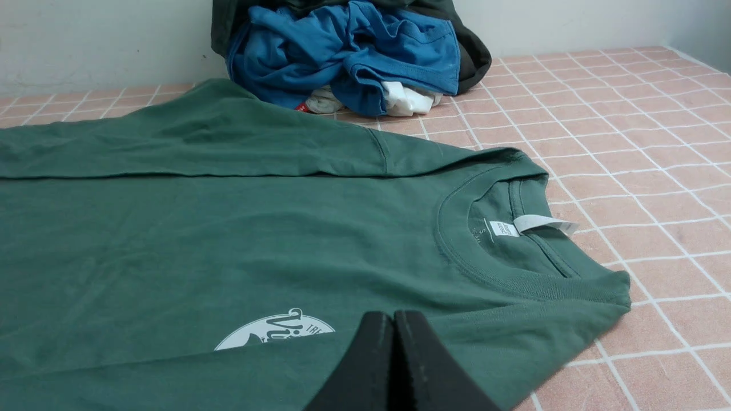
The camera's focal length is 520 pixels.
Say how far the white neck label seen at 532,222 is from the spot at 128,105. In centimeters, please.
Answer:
54.1
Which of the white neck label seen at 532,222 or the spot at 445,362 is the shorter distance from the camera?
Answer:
spot at 445,362
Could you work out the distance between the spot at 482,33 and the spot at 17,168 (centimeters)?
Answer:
57.9
